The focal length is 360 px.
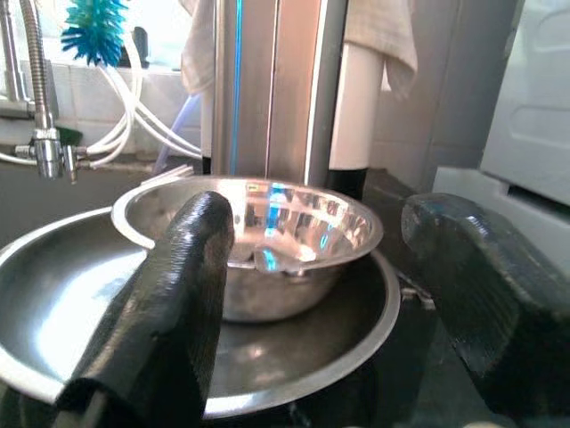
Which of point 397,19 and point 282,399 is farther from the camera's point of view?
point 397,19

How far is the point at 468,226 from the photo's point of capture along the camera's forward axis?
0.072 metres

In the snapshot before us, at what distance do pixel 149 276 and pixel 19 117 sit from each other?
0.563m

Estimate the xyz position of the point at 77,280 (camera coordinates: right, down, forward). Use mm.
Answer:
(-113, 40, 191)

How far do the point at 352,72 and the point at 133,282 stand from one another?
367 mm

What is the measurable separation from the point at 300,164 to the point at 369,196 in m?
0.149

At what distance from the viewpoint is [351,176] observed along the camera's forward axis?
425 mm

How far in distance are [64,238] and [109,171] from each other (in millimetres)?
282

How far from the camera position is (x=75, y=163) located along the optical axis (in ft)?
1.254

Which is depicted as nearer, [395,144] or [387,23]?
[387,23]

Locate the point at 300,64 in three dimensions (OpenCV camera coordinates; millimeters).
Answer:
(13, -113, 276)

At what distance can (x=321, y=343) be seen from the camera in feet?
0.535

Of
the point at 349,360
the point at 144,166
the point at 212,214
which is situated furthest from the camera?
the point at 144,166

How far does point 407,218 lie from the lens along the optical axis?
98mm

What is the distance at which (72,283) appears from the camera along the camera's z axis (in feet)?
0.616

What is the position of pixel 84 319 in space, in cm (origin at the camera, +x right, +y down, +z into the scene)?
(-9.6, 5.4, 16.8)

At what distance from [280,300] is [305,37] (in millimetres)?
207

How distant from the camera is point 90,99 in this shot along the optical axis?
19.98 inches

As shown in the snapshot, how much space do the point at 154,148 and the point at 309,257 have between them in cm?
38.3

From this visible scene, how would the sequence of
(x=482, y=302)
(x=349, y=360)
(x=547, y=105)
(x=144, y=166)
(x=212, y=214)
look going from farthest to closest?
(x=144, y=166) > (x=547, y=105) > (x=349, y=360) > (x=212, y=214) > (x=482, y=302)

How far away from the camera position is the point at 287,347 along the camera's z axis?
0.161m

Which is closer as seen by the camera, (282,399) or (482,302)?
(482,302)

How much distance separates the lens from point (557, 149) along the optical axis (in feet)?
1.018
